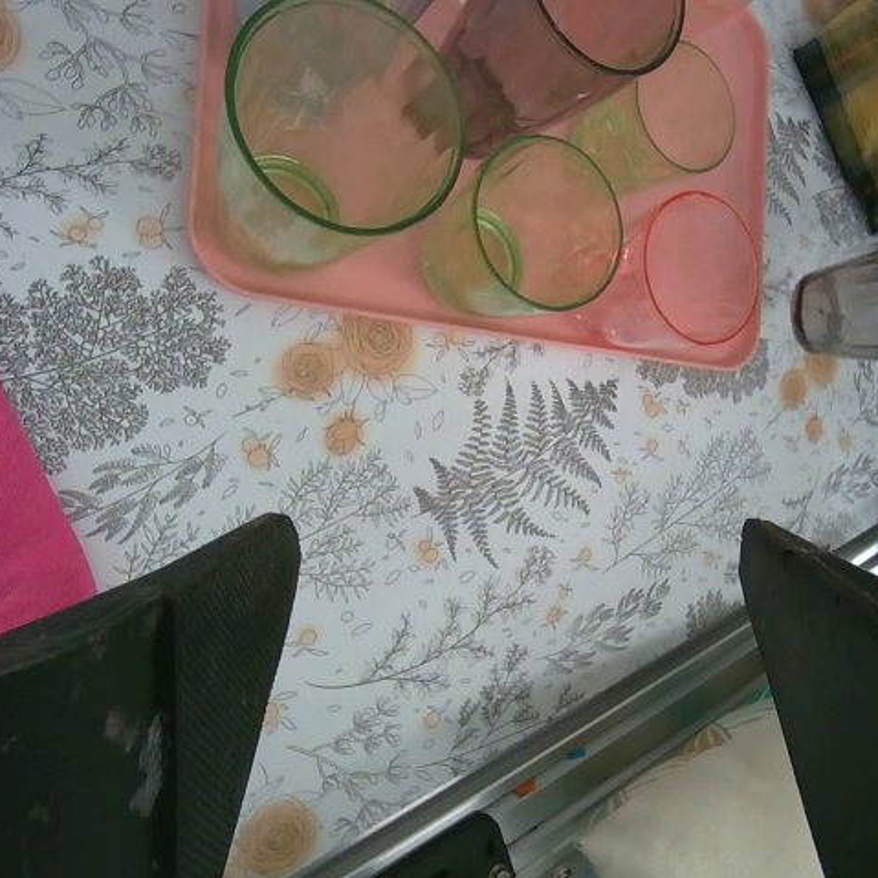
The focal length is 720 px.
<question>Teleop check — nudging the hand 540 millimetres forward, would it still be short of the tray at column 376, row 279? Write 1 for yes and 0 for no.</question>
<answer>0</answer>
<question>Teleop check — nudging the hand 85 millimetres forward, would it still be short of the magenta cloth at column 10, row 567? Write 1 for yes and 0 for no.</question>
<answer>0</answer>
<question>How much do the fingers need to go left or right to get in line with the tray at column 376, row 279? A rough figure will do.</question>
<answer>Around 3 inches left.</answer>
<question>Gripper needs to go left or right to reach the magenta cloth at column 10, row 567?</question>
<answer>Should be left.</answer>
